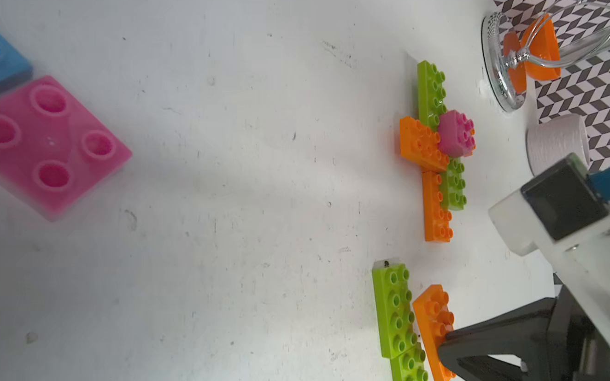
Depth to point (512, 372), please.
roughly 176 mm
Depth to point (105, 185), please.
roughly 140 mm
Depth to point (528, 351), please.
roughly 148 mm
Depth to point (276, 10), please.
roughly 217 mm
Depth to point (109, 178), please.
roughly 141 mm
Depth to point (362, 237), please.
roughly 229 mm
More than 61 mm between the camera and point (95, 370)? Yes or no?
yes
